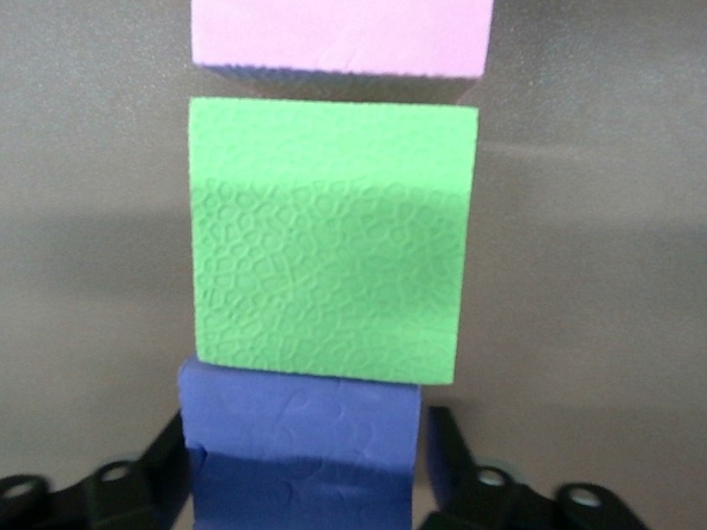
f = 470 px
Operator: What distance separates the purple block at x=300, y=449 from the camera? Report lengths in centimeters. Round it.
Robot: 11
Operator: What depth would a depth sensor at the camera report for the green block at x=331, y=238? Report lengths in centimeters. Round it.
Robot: 10
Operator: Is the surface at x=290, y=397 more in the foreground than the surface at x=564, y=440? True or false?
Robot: true
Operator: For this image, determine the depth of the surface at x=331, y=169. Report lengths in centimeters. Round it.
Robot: 10
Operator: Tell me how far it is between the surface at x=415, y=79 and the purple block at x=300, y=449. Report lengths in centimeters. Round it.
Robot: 9
